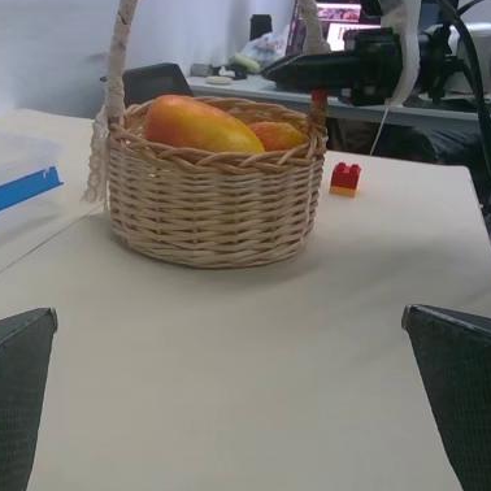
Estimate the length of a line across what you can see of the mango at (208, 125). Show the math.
Real size ≈ 9.3 cm
Edges: (146, 117), (253, 131)
Size in the image = √((253 - 146)² + (131 - 117)²) = 108 px
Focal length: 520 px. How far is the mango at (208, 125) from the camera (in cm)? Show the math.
Depth = focal length · real size / size in the image = 520 · 9.3 / 108 = 44.8 cm
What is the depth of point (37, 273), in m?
0.407
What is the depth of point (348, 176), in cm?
58.4
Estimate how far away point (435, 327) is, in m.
0.091
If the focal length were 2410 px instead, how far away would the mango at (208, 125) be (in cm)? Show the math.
Depth = focal length · real size / size in the image = 2410 · 9.3 / 108 = 207.5 cm
